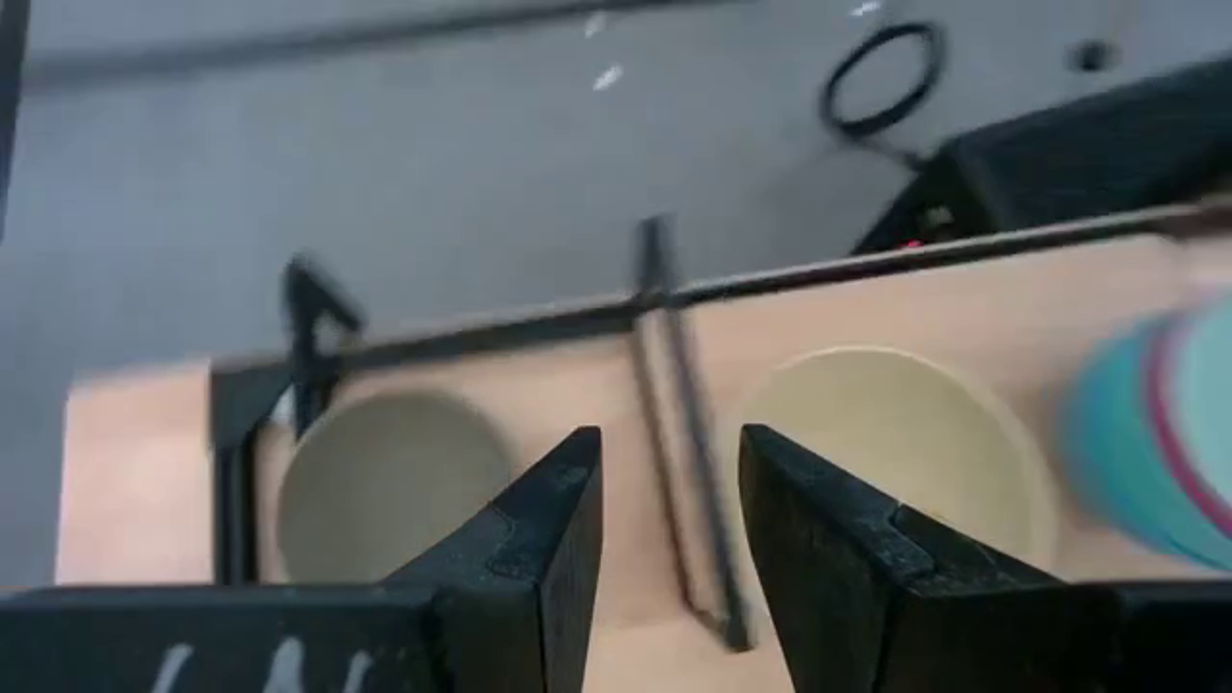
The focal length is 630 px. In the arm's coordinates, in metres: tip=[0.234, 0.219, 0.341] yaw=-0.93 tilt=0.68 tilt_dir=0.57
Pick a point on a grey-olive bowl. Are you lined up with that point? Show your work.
Grey-olive bowl: pixel (385, 489)
Going straight down, the gripper lands at: (610, 538)
Offset right in the picture ≈ -0.141 m
Offset up in the picture ≈ 0.027 m
Picture right, in the arm's axes = (cos(yaw), sin(yaw)) = (cos(-0.93), sin(-0.93)) = (0.598, -0.802)
Picture up, in the arm's axes = (-sin(yaw), cos(yaw)) = (0.802, 0.598)
Move = offset right · picture right + offset up · picture up = -0.141 · (0.598, -0.802) + 0.027 · (0.802, 0.598) = (-0.063, 0.129) m
Goal = tip + move = (0.234, 0.219) + (-0.063, 0.129) = (0.171, 0.348) m
Distance to move = √((-0.063)² + 0.129²) = 0.144 m
Lined up (within 0.02 m)? 0.144 ≥ 0.02, so no
